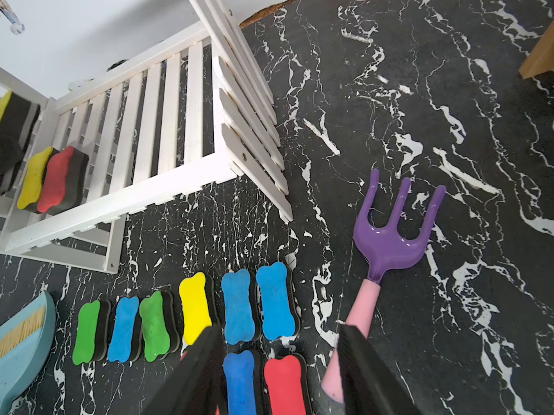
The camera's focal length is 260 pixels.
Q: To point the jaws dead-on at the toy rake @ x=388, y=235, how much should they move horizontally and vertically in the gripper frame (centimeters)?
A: 11 cm right; 8 cm down
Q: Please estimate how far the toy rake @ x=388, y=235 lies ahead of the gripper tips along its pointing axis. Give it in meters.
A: Approximately 0.16 m
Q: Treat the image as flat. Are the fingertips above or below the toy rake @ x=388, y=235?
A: Below
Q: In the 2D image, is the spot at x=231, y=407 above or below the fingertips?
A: Below
